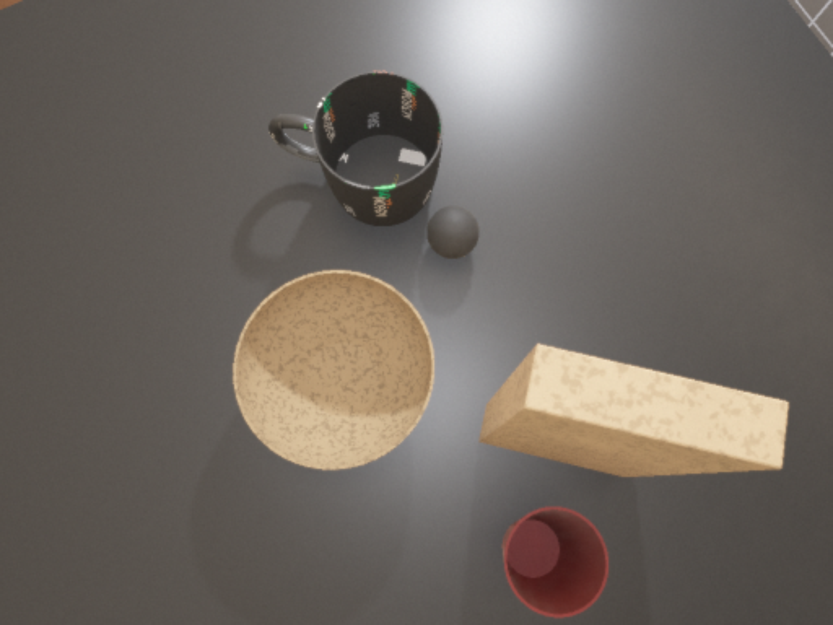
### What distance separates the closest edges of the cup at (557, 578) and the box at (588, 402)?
About 1.3 inches.

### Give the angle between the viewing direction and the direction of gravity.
About 14 degrees.

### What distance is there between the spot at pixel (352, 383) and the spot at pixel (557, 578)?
About 7.7 inches.

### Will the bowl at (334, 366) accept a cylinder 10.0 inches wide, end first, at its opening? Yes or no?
No.

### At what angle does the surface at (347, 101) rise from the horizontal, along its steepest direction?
About 89 degrees.

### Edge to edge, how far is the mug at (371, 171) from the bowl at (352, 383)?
About 2.1 inches.

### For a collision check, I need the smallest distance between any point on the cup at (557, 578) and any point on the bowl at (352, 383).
About 3.4 inches.

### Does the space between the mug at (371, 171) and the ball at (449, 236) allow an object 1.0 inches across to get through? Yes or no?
No.

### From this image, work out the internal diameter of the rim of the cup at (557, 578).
About 2.2 inches.

